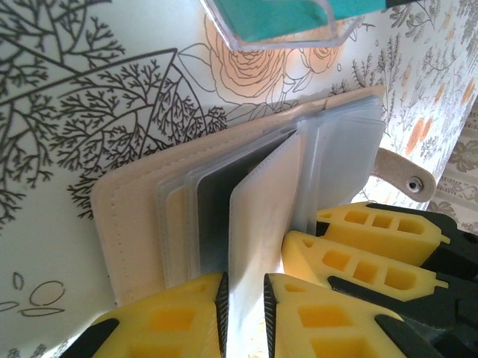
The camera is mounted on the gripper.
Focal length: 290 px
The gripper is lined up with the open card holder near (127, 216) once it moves 31 mm to the left and 31 mm up.
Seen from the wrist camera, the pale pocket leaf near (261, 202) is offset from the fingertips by 5 mm to the right.
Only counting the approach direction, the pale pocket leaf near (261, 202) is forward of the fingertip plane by 20 mm.
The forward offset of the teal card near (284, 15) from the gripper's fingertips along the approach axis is 8 mm.
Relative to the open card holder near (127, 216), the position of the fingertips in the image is lower.
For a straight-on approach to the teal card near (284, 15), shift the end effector 8 mm to the right and 77 mm up.
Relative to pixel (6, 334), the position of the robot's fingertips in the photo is higher.
